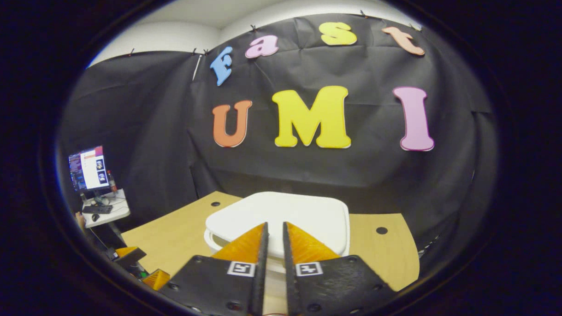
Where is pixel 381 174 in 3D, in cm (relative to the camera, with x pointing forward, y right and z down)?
(49.9, 41.7, 7.6)

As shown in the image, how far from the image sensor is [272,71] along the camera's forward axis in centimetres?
65.5

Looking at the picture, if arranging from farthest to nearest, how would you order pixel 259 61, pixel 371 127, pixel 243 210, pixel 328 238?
pixel 259 61 > pixel 371 127 > pixel 243 210 > pixel 328 238

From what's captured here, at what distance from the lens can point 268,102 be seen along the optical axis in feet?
2.29

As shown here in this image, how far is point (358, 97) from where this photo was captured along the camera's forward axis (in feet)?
1.63

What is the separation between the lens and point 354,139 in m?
0.54

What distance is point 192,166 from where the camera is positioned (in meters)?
1.04

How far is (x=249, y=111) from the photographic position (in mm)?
756

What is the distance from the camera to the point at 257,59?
2.229ft

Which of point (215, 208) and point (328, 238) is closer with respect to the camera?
point (328, 238)

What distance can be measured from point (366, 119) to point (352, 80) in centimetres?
20.8

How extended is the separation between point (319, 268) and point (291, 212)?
0.16 metres

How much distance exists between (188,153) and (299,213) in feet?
3.70

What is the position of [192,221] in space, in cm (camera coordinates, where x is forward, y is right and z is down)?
(57.3, -44.6, 36.0)

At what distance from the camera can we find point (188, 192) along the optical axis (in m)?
1.01

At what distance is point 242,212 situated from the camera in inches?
8.70

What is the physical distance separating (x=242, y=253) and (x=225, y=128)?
88.9cm

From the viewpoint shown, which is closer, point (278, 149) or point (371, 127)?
point (371, 127)

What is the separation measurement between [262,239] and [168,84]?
4.431 feet

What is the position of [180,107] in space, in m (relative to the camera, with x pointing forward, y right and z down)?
(0.914, -0.801, -0.467)

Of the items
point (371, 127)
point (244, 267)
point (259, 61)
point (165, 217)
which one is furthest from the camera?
point (259, 61)

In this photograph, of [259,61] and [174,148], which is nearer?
[259,61]

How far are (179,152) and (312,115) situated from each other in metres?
1.00
